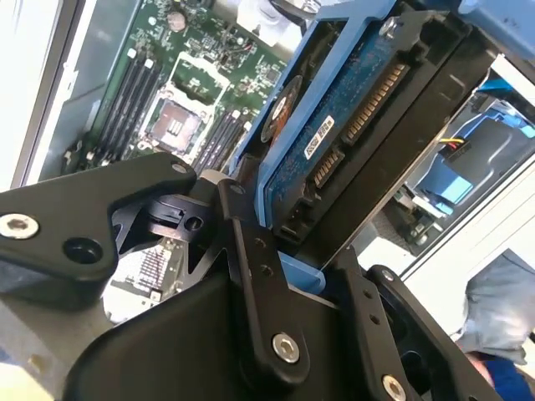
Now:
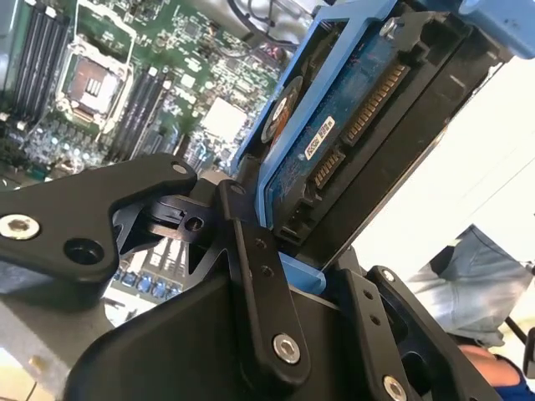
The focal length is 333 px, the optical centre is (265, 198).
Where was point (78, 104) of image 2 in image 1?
[158, 142]
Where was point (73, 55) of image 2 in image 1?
[160, 99]
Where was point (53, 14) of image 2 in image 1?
[150, 65]
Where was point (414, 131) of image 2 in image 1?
moved
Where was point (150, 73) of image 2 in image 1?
[233, 115]
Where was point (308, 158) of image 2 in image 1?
moved
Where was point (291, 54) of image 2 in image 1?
hidden
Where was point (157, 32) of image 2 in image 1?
[240, 78]
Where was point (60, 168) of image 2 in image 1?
hidden
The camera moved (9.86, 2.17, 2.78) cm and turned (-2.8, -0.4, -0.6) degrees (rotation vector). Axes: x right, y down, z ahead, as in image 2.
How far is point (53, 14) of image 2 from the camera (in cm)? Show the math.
Same point in image 1: (150, 65)
Lens distortion: small
Corrected for the turn = (150, 65) rotated by (2.8, 0.4, 0.6) degrees = (152, 45)
Shift in x = 152 - 53 = 99 px
Pixels from centre = 152 - 265 = -113 px
Depth = (focal length · move right - pixels from centre · move ahead) / shift = (333 · 9.86 - (-113) · 2.78) / 99 = (3283.38 - (-314.14)) / 99 = 3597.52 / 99 = 36.3 cm
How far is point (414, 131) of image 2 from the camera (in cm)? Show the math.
Same point in image 1: it moved, so can't triangulate
Depth ≈ 8.9 cm
